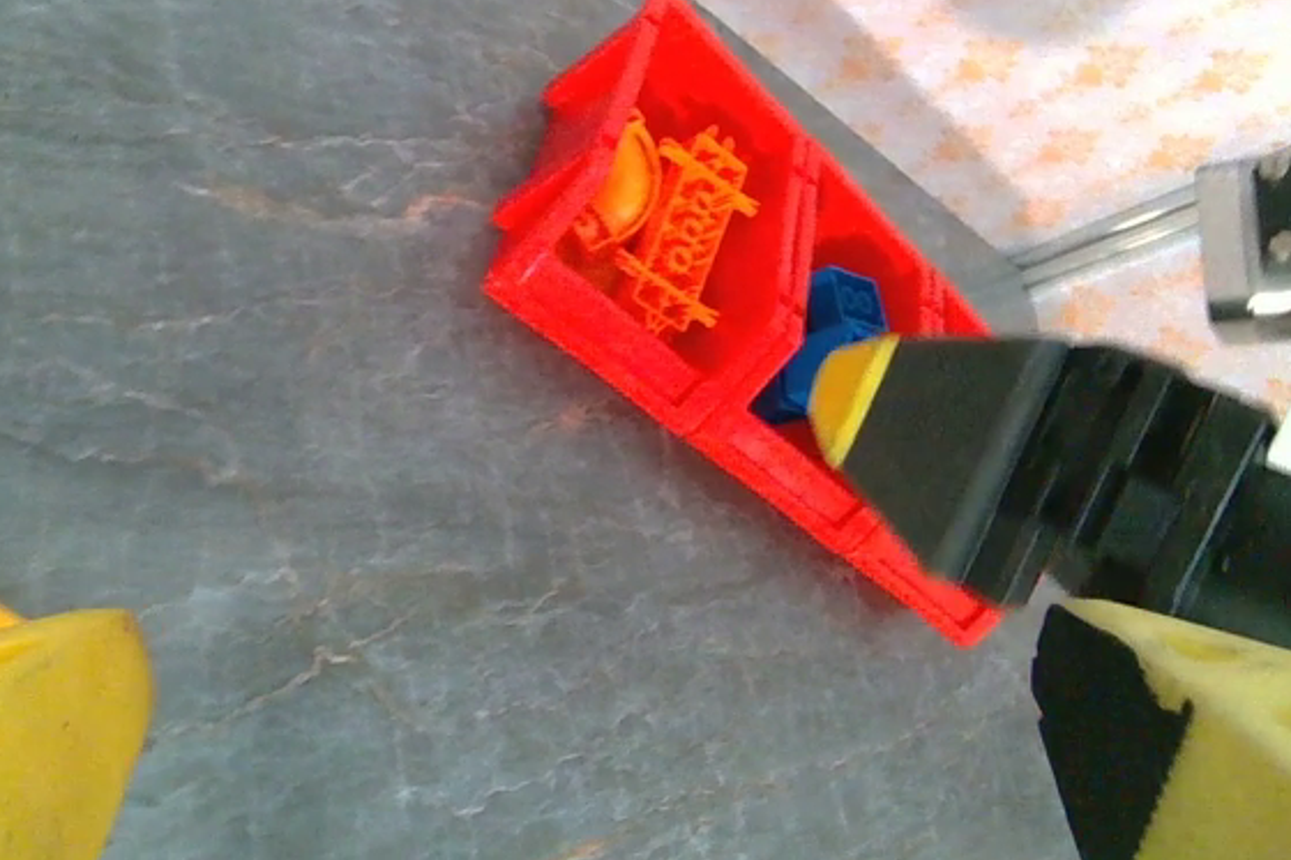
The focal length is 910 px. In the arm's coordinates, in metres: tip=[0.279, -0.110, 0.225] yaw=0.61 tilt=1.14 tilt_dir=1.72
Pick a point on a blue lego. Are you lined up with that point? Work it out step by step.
Blue lego: pixel (849, 291)
Where the gripper would land if it went straight down: (18, 741)
Error right in the image ≈ 0.339 m
Error up in the image ≈ 0.237 m
Image right, in the arm's axes = (cos(yaw), sin(yaw)) = (cos(0.61), sin(0.61)) = (0.820, 0.573)
Image up, in the arm's axes = (-sin(yaw), cos(yaw)) = (-0.573, 0.820)
Move = error right × image right + error up × image up = 0.339 × (0.820, 0.573) + 0.237 × (-0.573, 0.820) = (0.142, 0.389) m
Goal = tip + move = (0.279, -0.110) + (0.142, 0.389) = (0.421, 0.279) m
Distance to move = √(0.142² + 0.389²) = 0.414 m
Lined up (within 0.02 m)? 0.414 ≥ 0.02, so no
